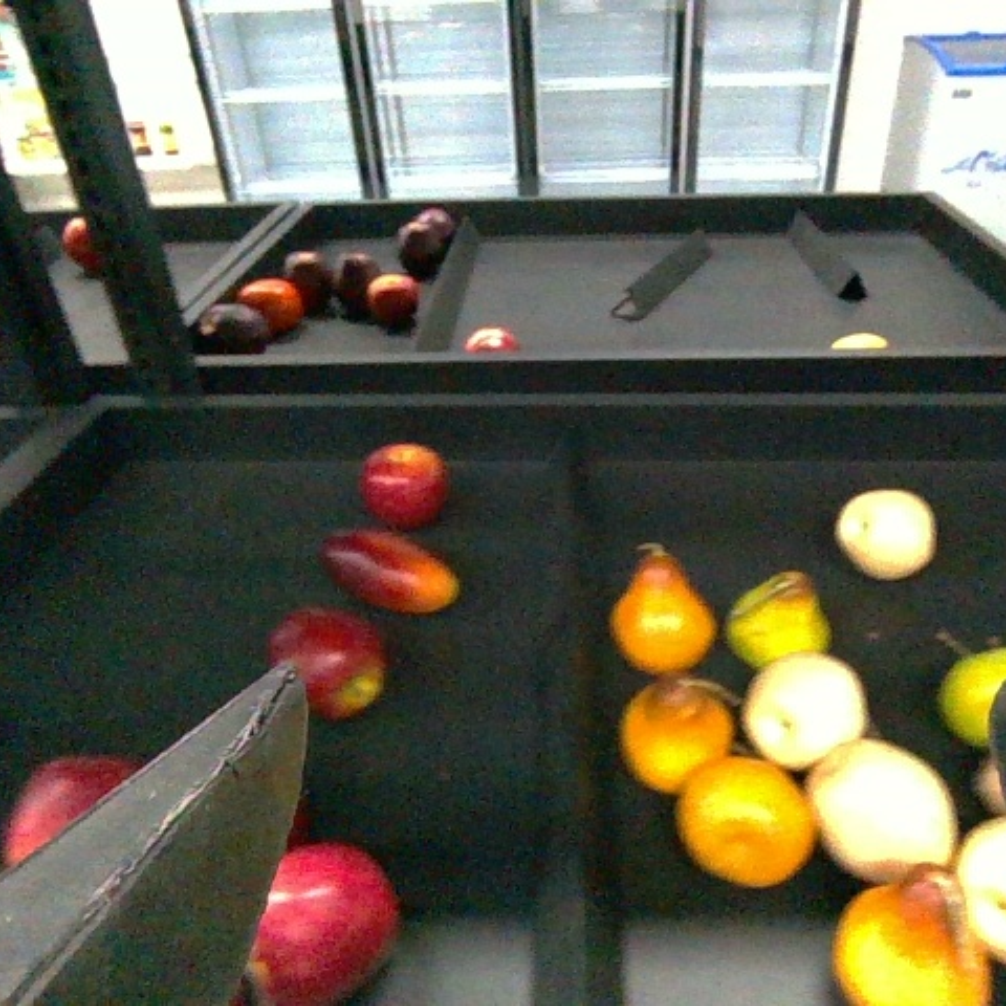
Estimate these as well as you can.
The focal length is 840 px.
To grasp the yellow fruit at pixel column 742, row 816, the gripper must open about 8.0 cm.
From the small dark round fruit at pixel column 307, row 271 to the yellow fruit at pixel column 742, row 816 it is 111.7 cm.
Measured from the camera, the yellow fruit at pixel column 742, row 816 is 48.3 cm away.
The small dark round fruit at pixel column 307, row 271 sits 130.2 cm from the camera.
